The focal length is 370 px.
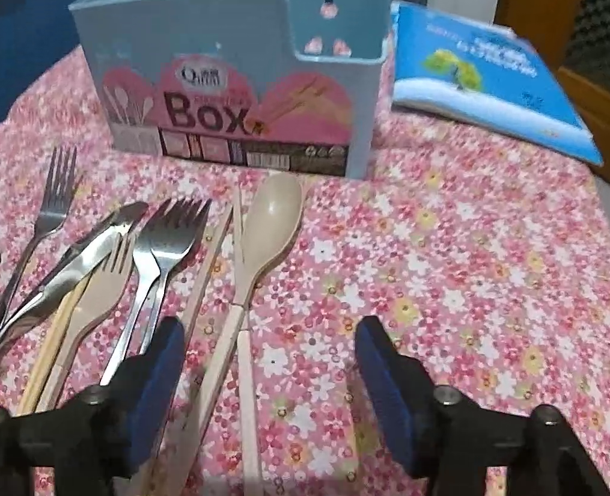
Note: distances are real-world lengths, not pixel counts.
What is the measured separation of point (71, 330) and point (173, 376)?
0.086 meters

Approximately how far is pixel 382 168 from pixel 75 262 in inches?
7.98

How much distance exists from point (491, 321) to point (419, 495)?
0.087 metres

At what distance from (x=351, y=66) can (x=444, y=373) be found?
15.0cm

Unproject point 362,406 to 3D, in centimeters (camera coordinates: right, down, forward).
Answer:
(2.4, 6.5, 14.1)

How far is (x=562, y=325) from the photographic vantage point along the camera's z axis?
157 millimetres

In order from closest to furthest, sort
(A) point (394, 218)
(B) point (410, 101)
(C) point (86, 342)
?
(C) point (86, 342), (A) point (394, 218), (B) point (410, 101)

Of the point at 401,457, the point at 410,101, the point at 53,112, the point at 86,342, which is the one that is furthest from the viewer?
the point at 53,112

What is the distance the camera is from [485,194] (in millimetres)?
225

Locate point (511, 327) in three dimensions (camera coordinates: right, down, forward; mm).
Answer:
(102, 39, 157)

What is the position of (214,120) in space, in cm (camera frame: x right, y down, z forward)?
(-5.1, -7.3, 19.9)

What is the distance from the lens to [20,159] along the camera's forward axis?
233mm

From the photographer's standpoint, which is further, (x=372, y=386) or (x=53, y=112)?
(x=53, y=112)

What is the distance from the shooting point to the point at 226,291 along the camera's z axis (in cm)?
17.1

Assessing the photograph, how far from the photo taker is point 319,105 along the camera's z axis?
0.185 m

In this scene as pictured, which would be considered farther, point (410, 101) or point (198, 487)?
point (410, 101)

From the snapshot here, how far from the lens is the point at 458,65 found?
0.970ft

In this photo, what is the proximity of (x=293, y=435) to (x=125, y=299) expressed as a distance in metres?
0.103

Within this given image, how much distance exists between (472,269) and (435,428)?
12.4 centimetres

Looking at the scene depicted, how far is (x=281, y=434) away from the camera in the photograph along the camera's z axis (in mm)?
134

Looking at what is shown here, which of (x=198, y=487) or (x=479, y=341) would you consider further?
(x=479, y=341)

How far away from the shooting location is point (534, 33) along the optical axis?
922mm

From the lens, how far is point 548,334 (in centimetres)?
15.6
